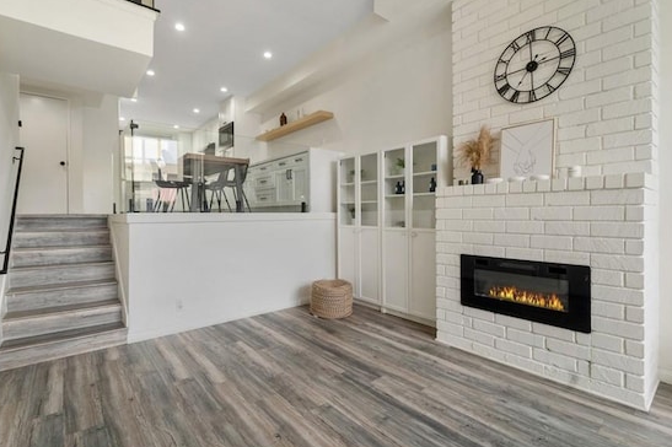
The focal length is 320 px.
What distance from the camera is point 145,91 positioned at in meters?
6.55

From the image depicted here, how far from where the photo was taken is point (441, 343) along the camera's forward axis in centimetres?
317

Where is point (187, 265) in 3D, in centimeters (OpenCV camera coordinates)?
(-163, 46, 345)

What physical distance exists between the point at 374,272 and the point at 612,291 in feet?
7.90

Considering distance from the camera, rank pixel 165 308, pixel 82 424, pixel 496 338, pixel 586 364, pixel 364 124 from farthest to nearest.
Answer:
pixel 364 124 → pixel 165 308 → pixel 496 338 → pixel 586 364 → pixel 82 424

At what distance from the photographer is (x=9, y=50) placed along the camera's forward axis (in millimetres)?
2451

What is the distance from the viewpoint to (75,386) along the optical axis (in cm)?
232

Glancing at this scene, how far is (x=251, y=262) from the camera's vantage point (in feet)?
13.0

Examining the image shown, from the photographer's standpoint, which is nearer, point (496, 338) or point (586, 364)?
point (586, 364)

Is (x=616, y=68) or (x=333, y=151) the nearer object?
(x=616, y=68)

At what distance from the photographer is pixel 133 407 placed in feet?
6.86

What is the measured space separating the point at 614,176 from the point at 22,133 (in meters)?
7.81

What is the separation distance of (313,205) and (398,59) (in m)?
2.33

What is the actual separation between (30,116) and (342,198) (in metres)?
5.50

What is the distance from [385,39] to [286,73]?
224 centimetres

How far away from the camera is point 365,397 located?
7.35 feet

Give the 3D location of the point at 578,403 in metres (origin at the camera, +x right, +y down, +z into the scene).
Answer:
(1.59, 1.19, 2.23)

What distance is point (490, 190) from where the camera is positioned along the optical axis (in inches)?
112

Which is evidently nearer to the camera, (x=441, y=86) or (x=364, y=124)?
(x=441, y=86)

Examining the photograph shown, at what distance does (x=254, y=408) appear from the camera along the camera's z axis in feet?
6.89

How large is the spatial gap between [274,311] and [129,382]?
1.90 metres

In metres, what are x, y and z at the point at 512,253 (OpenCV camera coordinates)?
(1.47, 0.25, 2.76)

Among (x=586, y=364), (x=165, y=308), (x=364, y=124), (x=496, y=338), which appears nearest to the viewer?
(x=586, y=364)
